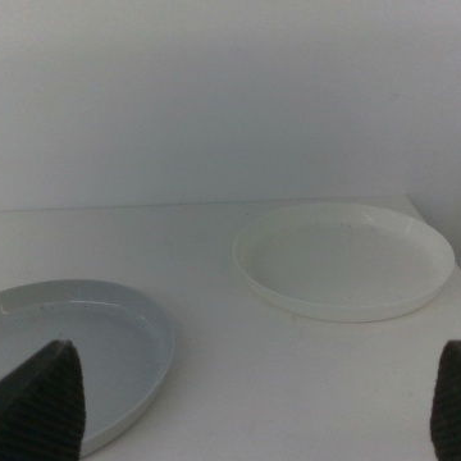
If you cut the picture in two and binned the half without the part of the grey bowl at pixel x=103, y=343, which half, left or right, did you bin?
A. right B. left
A
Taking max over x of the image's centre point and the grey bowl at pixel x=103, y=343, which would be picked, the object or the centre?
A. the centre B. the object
A
